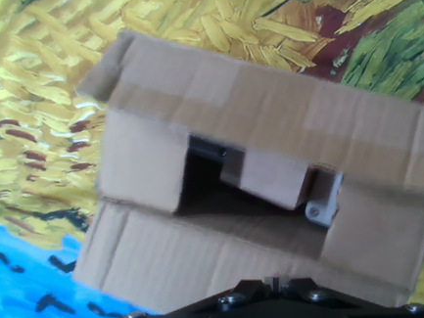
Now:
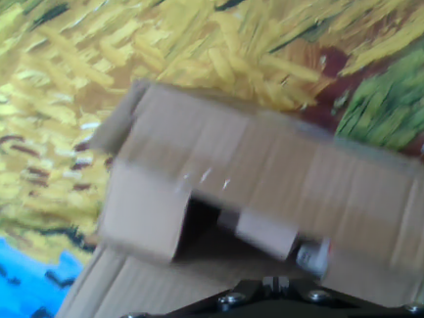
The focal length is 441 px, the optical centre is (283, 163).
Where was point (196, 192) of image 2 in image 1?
[193, 133]
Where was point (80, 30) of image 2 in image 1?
[69, 8]
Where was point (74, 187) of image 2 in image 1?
[72, 168]
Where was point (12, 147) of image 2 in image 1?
[7, 131]
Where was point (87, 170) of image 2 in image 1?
[84, 150]
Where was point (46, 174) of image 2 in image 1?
[43, 157]
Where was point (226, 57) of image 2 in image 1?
[219, 23]
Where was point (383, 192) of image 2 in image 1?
[389, 123]
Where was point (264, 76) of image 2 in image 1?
[259, 41]
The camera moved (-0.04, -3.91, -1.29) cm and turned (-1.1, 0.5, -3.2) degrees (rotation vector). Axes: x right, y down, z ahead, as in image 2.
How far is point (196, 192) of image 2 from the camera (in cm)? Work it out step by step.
Match in image 1: (193, 133)
Lens distortion: small
With the camera's turn undone = (193, 133) rotated by (1.1, -0.5, 3.2) degrees = (191, 119)
Disparity in y = 119 − 192 = -73 px
Pixels from centre = 119 − 163 = -44 px
Depth = (focal length × move down − pixels from centre × move ahead) ÷ disparity = (441 × (-3.91) − (-44) × (-1.29)) ÷ (-73) = (-1724.31 − 56.76) ÷ (-73) = -1781.07 ÷ (-73) = 24.4 cm
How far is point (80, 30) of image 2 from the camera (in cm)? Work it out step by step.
Match in image 1: (69, 8)
Lens distortion: small
With the camera's turn undone = (69, 8) rotated by (1.1, -0.5, 3.2) degrees = (72, -14)
Disparity in y = -14 − 30 = -44 px
Pixels from centre = -14 − 163 = -177 px
Depth = (focal length × move down − pixels from centre × move ahead) ÷ disparity = (441 × (-3.91) − (-177) × (-1.29)) ÷ (-44) = (-1724.31 − 228.33) ÷ (-44) = -1952.64 ÷ (-44) = 44.4 cm
